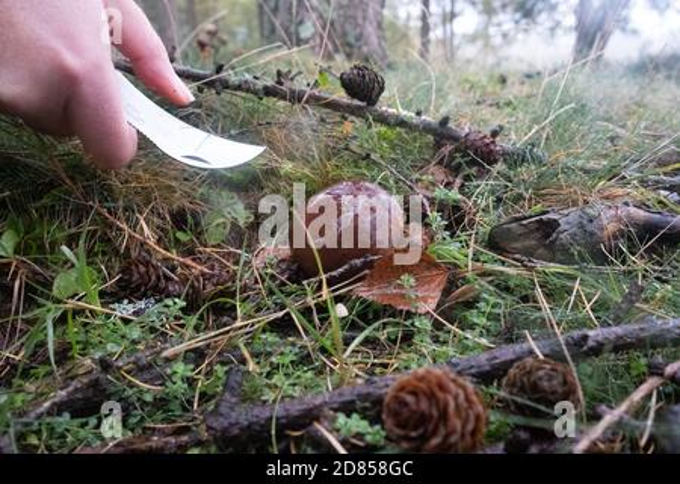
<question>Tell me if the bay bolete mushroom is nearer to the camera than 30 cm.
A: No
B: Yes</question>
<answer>A</answer>
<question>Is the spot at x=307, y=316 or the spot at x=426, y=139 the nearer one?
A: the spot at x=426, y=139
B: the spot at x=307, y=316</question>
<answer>B</answer>
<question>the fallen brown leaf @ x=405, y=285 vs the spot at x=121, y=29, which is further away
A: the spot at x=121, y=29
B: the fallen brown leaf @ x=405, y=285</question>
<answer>A</answer>
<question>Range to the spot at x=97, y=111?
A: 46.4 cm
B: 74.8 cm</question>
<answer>A</answer>
